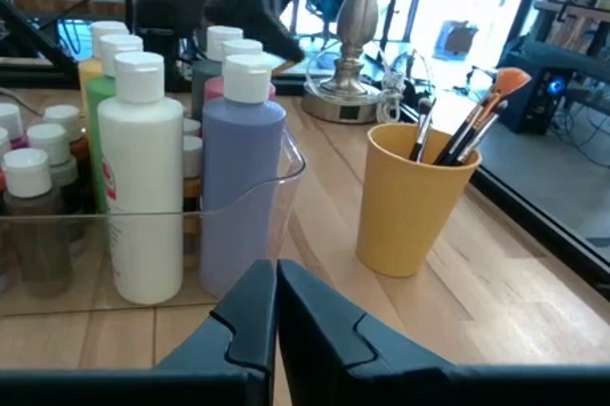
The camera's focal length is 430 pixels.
Side to side, the width of the tall white bottle at pixel (140, 116) is about 4.5 centimeters.
Looking at the lilac bottle at pixel (243, 117) and the thin paintbrush at pixel (424, 123), the camera sits closer to the lilac bottle.
